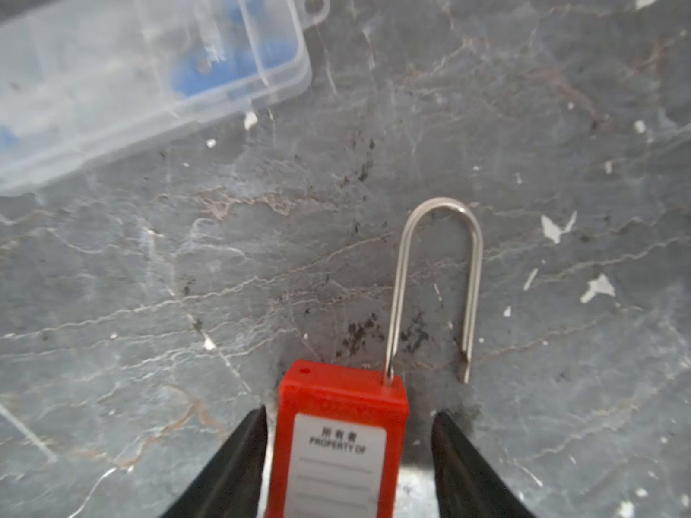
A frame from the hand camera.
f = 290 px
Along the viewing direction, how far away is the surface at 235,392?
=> The surface at 235,392 lies at roughly 4.3 in from the camera.
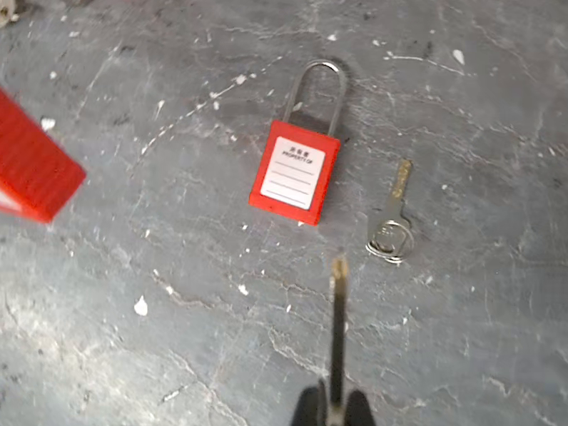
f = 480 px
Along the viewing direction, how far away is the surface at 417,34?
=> The surface at 417,34 lies at roughly 10.8 in from the camera.
